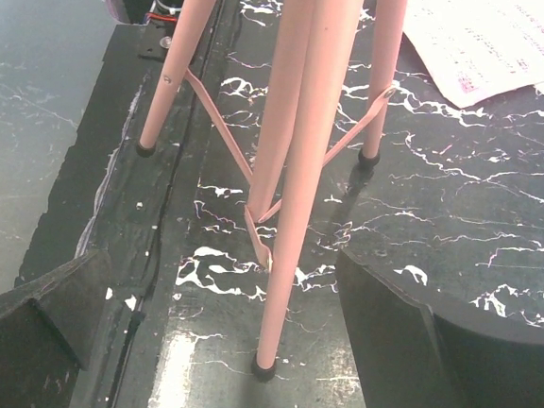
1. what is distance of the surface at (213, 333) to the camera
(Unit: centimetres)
Approximately 34.0 centimetres.
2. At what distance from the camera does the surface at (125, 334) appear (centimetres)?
Approximately 34.0 centimetres.
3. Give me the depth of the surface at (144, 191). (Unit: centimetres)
Approximately 40.1 centimetres.
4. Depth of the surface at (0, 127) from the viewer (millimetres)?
Approximately 431 millimetres.
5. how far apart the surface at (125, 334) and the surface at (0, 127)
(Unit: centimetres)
Approximately 28.4 centimetres.
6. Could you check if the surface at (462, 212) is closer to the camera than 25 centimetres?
No.
